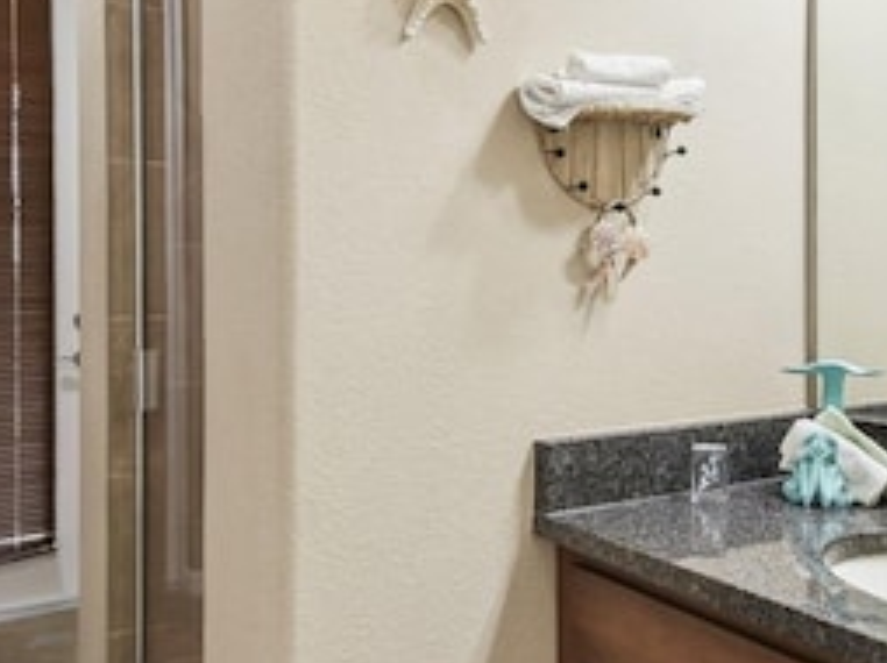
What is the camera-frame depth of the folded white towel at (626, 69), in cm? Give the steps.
Edge pixels: (563, 66), (675, 72)
Real span across the view ≈ 15.9 cm
Span in the image = √((675 - 563)² + (72 - 66)²) = 112 px
Focal length ≈ 1010 px
Distance from the camera = focal length · real span / span in the image = 1010 · 15.9 / 112 = 143.4 cm
